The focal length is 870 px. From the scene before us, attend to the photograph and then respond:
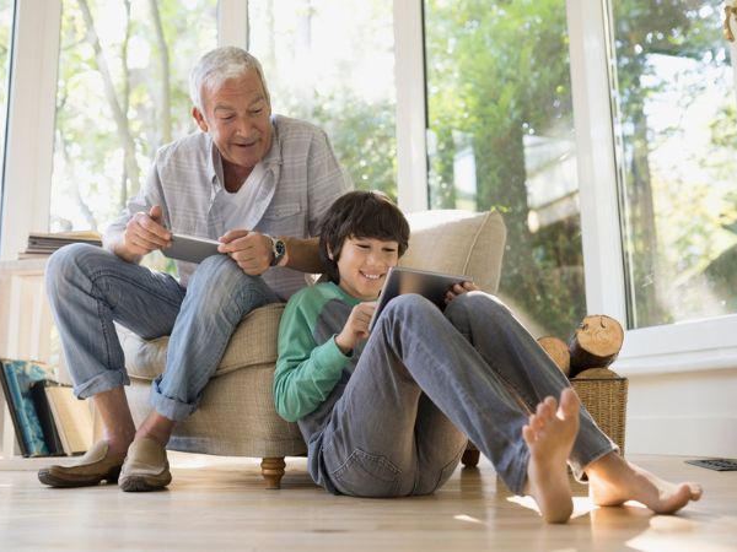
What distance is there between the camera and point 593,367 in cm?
242

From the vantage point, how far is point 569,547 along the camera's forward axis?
1.07m

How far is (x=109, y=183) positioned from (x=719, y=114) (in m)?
2.55

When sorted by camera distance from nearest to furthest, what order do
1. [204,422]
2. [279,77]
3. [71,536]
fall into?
[71,536] → [204,422] → [279,77]

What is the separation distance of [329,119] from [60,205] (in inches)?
50.0

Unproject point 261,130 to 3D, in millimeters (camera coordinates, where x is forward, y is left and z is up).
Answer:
(2165, 268, 363)

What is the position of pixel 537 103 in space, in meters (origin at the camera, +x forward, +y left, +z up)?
(3.67, -0.71, 0.73)

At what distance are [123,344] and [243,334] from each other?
1.55ft

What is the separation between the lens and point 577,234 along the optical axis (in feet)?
11.5

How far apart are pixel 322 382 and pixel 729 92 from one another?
1.85m

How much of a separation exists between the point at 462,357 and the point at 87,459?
105 cm

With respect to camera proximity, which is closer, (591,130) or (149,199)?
(149,199)

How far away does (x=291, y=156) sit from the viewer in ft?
7.16

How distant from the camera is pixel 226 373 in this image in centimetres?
194

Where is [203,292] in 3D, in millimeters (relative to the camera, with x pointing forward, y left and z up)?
(1840, 350, -35)

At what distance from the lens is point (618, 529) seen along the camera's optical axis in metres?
1.21

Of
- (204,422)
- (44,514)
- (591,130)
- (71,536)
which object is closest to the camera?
(71,536)

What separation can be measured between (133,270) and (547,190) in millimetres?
2054

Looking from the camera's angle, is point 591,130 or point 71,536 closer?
point 71,536

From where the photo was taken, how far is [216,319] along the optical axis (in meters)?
1.85

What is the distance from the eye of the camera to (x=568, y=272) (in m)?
3.52

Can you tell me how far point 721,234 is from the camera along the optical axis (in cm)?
280

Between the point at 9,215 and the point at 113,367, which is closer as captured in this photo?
the point at 113,367
